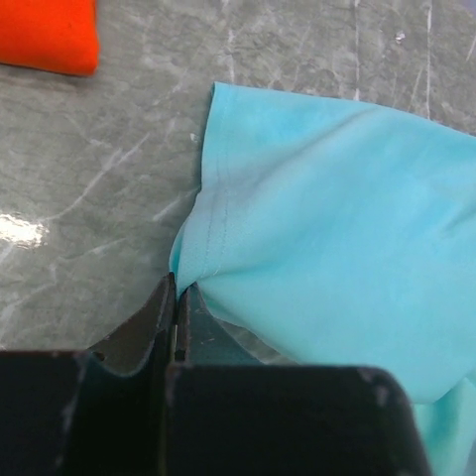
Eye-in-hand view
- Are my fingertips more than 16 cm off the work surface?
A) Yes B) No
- B) No
